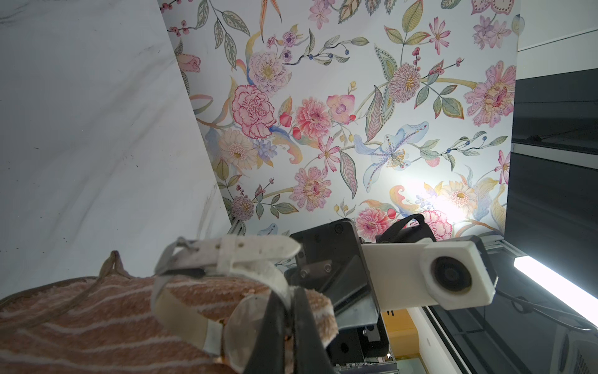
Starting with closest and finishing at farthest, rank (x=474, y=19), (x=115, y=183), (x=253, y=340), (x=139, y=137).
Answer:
1. (x=253, y=340)
2. (x=115, y=183)
3. (x=139, y=137)
4. (x=474, y=19)

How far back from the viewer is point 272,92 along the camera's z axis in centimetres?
63.7

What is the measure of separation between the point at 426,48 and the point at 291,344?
768mm

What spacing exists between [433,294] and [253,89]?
2.094ft

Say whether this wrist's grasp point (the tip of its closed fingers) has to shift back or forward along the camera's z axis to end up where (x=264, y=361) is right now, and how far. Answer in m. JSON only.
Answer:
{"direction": "back", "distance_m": 0.039}

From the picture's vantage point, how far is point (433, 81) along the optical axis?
621 millimetres

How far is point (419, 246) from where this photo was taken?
147mm

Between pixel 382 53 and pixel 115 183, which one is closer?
pixel 115 183

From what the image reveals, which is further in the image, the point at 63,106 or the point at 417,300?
the point at 63,106

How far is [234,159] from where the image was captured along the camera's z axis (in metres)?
0.695

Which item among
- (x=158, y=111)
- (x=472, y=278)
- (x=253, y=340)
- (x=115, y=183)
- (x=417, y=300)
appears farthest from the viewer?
(x=158, y=111)

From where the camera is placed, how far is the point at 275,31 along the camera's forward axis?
59.2 cm

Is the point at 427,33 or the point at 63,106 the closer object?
the point at 63,106

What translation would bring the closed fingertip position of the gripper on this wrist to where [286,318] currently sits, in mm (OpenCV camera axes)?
(-4, -5, -21)

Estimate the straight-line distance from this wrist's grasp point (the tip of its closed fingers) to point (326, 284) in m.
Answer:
0.056

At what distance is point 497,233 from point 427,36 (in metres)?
0.682

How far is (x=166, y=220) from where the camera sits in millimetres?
403

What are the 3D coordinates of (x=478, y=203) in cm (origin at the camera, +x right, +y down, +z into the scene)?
(62.9, 6.8, 72.3)

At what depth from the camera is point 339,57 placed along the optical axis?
0.609 metres

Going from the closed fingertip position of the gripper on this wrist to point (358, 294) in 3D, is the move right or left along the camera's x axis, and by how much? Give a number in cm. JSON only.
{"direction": "right", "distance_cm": 4.2}

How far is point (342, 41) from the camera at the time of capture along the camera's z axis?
59.7cm

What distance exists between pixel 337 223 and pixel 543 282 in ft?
2.632

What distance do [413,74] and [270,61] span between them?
16.64 inches

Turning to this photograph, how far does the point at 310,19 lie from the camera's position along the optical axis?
584 millimetres

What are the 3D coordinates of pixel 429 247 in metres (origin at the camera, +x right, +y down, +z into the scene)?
(0.087, 0.040, 0.137)

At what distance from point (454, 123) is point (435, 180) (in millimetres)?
175

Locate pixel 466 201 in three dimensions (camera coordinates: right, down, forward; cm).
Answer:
(58.5, 6.0, 72.1)
